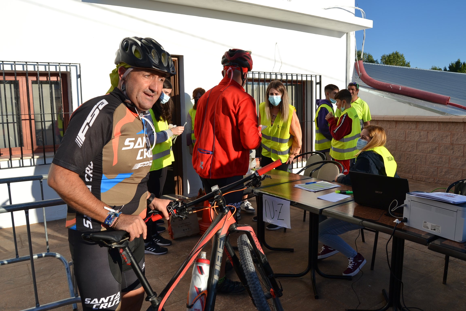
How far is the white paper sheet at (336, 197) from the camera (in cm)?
295.9
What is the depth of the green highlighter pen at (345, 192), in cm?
309.3
